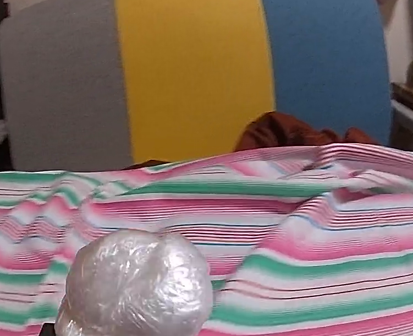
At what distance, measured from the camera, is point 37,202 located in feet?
1.14

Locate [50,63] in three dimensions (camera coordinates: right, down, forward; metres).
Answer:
(-0.405, -0.308, 0.839)

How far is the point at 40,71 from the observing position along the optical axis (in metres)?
0.84

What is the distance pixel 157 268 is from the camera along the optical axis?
86 mm

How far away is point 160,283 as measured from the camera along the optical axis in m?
0.08

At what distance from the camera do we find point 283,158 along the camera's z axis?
41.3cm

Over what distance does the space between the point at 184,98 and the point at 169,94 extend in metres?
0.04

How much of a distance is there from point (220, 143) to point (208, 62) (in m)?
0.21

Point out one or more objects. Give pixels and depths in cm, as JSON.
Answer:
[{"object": "striped cloth", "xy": [340, 298], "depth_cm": 23.6}, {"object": "plastic-wrapped ball", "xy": [133, 315], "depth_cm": 8.0}]

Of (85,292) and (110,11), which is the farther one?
(110,11)

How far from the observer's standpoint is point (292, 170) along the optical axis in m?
0.39

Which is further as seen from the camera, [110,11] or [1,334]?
[110,11]

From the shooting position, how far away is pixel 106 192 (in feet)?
1.19

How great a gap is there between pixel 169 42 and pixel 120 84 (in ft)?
0.56

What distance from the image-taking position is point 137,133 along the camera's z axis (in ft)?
2.88

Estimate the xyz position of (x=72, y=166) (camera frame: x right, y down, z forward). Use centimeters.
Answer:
(-37.0, -1.1, 89.6)

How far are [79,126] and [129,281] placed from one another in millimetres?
861

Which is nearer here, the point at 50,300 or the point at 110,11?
the point at 50,300
